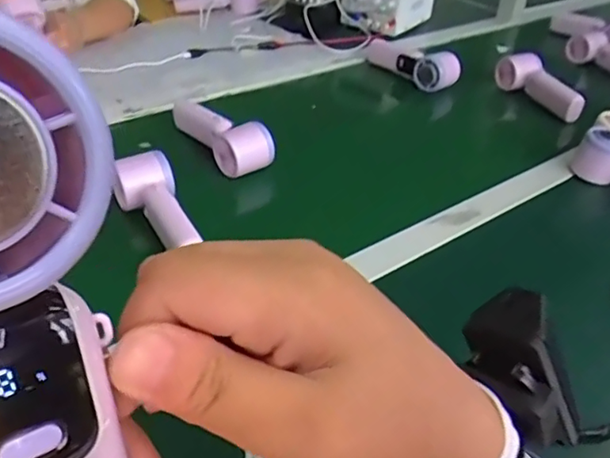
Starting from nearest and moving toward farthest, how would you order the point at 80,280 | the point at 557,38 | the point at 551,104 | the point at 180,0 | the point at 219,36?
the point at 80,280
the point at 551,104
the point at 219,36
the point at 180,0
the point at 557,38

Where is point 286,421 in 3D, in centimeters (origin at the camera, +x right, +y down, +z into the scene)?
(-0.5, 4.7, 14.3)

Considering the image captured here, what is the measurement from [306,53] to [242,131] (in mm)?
418

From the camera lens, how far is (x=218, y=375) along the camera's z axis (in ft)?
0.479

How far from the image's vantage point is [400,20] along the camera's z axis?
47.11 inches

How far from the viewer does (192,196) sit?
2.476ft

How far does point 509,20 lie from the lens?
138.5 centimetres

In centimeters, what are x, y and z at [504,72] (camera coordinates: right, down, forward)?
(34.4, -27.0, 101.2)

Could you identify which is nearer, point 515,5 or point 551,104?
point 551,104

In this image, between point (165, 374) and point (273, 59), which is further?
point (273, 59)

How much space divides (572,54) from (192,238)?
101.3 centimetres

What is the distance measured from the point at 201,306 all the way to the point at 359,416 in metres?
0.048

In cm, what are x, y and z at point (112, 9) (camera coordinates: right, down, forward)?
(-36.2, -41.1, 109.9)

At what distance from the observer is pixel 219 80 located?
92.9cm

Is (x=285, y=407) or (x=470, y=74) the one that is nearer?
(x=285, y=407)

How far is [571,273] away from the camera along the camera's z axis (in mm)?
630

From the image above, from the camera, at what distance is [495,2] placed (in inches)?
55.83

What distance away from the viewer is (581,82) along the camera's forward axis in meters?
1.194

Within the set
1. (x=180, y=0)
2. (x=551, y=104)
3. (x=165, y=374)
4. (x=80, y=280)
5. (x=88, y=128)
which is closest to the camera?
(x=88, y=128)

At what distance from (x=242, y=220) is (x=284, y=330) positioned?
598mm

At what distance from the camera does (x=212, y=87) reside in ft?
2.970

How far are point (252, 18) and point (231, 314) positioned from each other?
3.773 ft
